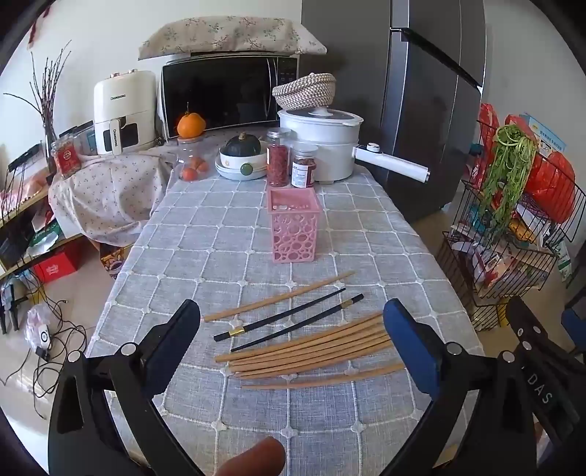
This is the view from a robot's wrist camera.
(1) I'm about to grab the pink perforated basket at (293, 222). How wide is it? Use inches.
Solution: 2.7 inches
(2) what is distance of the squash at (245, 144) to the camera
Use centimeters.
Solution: 56.6 centimeters
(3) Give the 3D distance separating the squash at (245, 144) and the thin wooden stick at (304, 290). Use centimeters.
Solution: 43.6 centimeters
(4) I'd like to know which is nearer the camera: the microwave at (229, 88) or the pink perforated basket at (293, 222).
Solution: The pink perforated basket
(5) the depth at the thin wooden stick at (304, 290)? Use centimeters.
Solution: 32.3 centimeters
